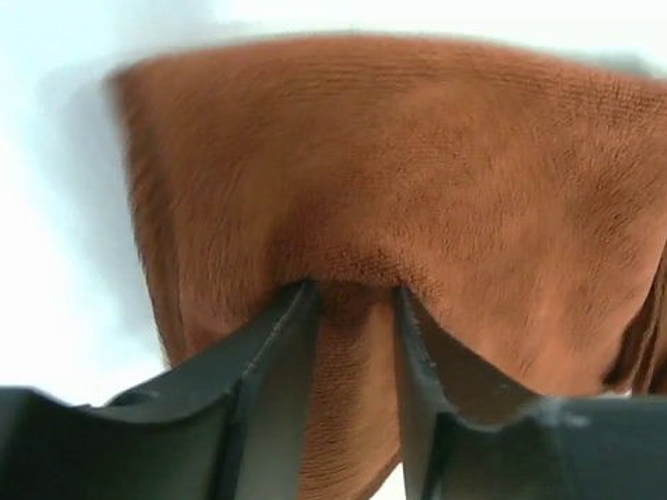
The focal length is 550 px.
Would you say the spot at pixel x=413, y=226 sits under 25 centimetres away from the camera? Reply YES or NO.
YES
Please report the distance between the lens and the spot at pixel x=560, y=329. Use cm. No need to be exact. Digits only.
19
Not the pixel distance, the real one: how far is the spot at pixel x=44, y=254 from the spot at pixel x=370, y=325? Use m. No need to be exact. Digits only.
0.08
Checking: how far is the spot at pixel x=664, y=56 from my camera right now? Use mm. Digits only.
153
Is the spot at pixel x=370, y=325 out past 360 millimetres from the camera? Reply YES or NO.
NO
